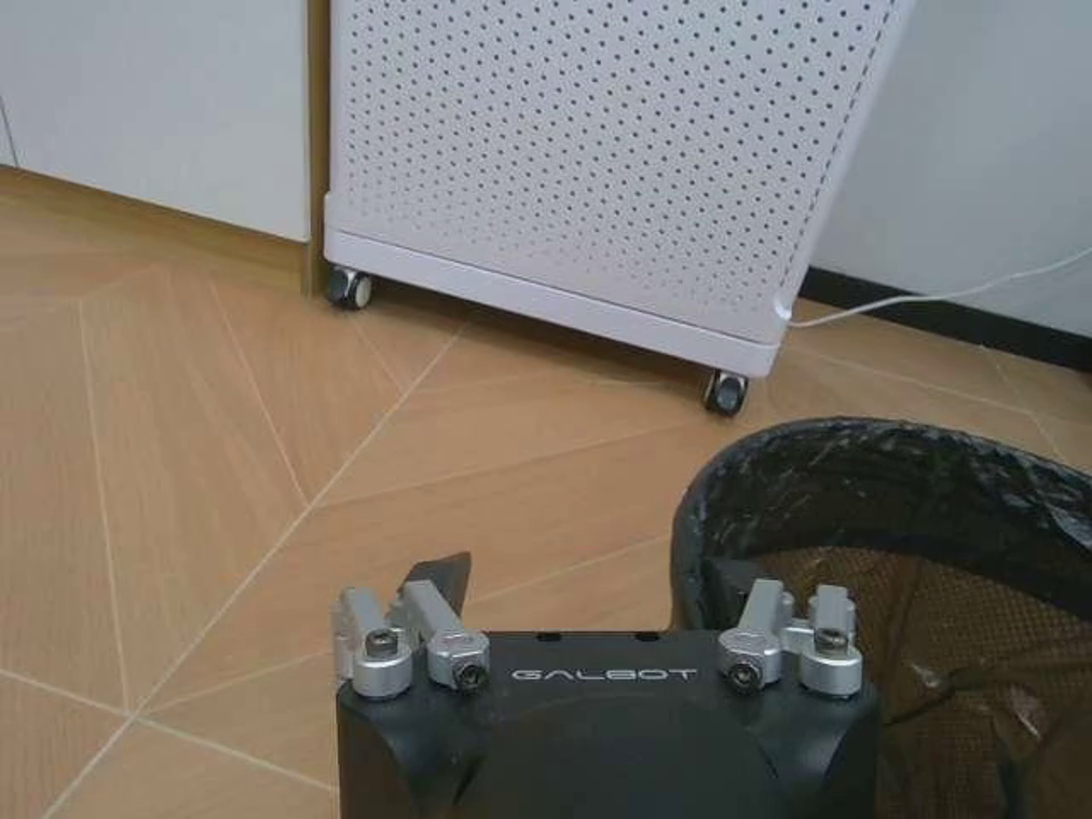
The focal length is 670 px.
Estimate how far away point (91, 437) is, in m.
0.555
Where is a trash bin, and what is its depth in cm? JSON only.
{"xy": [952, 533], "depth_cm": 31.2}
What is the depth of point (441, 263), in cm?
76.6
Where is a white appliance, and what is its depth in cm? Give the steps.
Location: (620, 169)
Endpoints: (326, 205), (830, 205)
Size in pixels = 830 − 326 = 504 px
Real size ≈ 53.9 cm
Depth = focal length × real size ÷ size in pixels = 670 × 53.9 ÷ 504 = 71.7 cm
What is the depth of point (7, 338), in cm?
64.2
